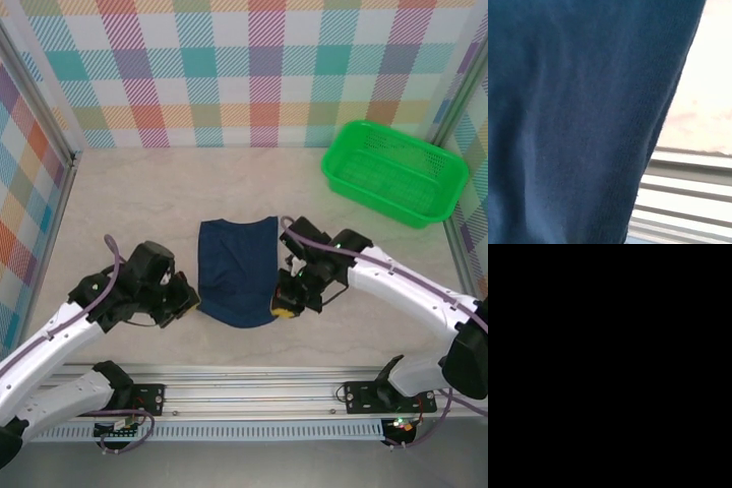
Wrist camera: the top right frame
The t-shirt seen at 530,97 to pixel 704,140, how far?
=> 12.0 centimetres
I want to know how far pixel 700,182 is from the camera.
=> 24.6 centimetres
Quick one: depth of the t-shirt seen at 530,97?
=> 18.2 centimetres
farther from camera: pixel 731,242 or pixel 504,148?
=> pixel 731,242
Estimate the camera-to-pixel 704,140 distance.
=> 22.4 centimetres
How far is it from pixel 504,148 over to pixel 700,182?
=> 14.9 centimetres
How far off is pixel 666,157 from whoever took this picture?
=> 24.6 centimetres
